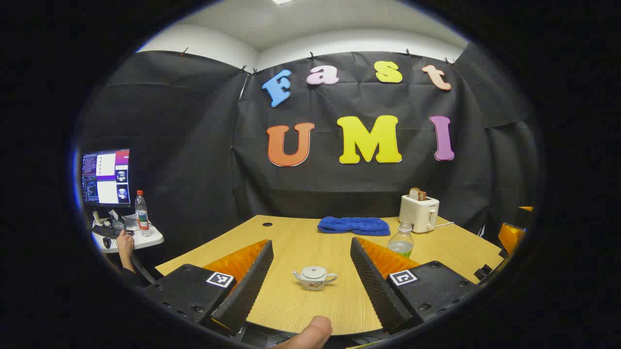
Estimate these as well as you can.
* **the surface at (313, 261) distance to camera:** 41 cm.
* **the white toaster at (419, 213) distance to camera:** 49 cm.
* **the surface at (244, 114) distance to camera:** 96 cm.
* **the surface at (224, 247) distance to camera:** 45 cm.
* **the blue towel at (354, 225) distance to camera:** 62 cm.
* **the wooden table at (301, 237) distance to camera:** 59 cm.
